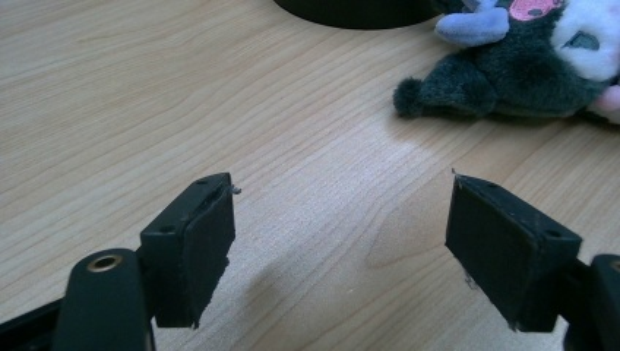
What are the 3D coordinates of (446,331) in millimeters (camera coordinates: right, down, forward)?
(46, 52, 104)

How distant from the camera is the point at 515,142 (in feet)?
0.488

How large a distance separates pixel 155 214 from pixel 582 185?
0.182 metres

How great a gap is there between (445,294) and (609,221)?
7.6 cm

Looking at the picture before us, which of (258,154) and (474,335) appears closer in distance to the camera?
(474,335)

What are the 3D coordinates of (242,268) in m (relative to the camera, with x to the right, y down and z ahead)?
(-0.025, 0.035, 0.119)

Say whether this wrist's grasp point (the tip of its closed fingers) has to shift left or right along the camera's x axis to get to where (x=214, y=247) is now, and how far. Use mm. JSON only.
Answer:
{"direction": "left", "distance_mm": 35}

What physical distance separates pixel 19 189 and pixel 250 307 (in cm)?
12.1

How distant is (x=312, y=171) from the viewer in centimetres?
14.3

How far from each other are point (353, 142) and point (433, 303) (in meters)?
0.077

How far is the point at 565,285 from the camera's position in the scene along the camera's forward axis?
0.063 metres

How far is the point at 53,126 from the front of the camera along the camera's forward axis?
16.3 centimetres

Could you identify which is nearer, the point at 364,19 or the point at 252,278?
the point at 252,278

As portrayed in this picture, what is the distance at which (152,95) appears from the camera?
17.5cm

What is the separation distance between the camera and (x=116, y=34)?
0.210 meters

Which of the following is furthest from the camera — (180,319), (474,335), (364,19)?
(364,19)

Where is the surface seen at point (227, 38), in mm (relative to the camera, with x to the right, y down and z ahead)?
(-52, -88, 203)

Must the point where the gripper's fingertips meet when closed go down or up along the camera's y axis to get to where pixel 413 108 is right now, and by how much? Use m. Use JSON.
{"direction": "up", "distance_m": 0.038}

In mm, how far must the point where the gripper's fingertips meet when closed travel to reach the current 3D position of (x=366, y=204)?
25

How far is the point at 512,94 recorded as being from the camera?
0.446 feet

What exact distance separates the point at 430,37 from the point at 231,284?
0.184 m

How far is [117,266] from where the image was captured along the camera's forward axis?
61 mm

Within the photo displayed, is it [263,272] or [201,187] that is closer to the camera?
[201,187]

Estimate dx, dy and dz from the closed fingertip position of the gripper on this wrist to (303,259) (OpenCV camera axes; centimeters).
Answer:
(-1.3, 2.5, 0.7)

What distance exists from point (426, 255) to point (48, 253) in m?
0.147

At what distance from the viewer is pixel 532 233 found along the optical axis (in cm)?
6.4

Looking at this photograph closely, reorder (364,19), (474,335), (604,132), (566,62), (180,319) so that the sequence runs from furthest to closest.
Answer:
(364,19), (604,132), (566,62), (474,335), (180,319)
